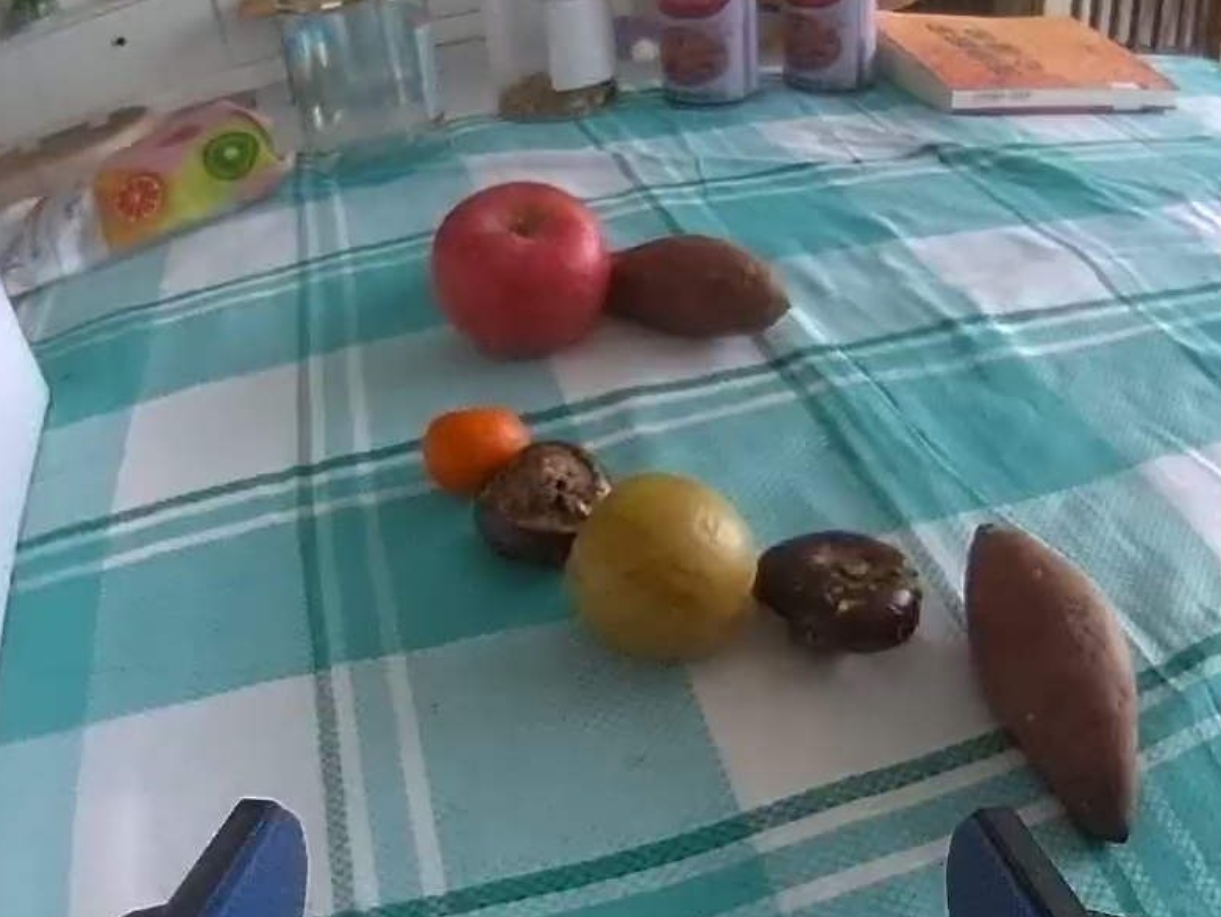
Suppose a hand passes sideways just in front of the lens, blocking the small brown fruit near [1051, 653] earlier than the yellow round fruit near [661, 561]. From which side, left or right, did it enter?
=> Right
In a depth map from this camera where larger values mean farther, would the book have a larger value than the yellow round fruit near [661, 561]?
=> Yes
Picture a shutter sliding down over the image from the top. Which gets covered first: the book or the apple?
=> The book
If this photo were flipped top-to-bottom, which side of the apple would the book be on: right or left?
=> Right
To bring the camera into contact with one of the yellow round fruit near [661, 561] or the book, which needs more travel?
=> The book
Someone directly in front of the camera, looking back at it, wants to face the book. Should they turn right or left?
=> Left
